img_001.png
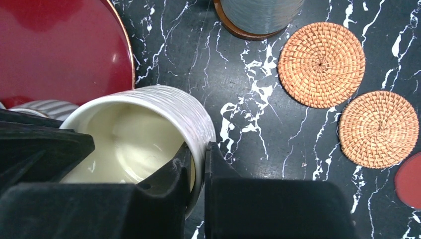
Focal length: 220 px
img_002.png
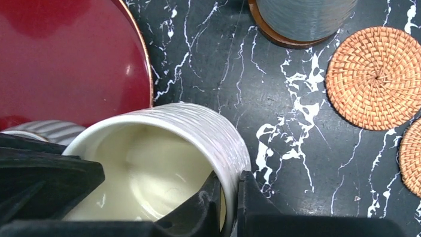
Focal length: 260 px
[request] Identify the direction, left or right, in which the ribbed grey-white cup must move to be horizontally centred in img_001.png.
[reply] right
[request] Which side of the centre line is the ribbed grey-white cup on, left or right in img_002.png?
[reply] left
